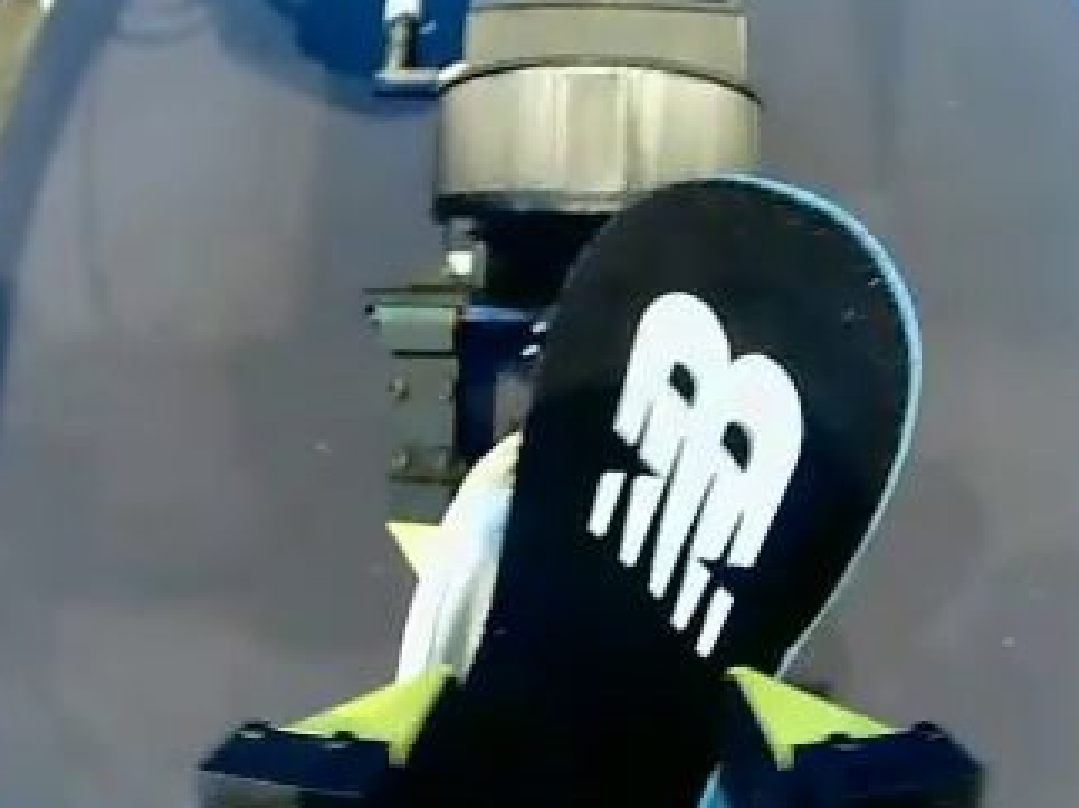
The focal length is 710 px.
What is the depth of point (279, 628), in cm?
24.9
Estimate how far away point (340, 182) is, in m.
0.27
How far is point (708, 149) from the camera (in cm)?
14.3
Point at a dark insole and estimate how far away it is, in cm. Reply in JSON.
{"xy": [728, 363], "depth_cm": 10.3}
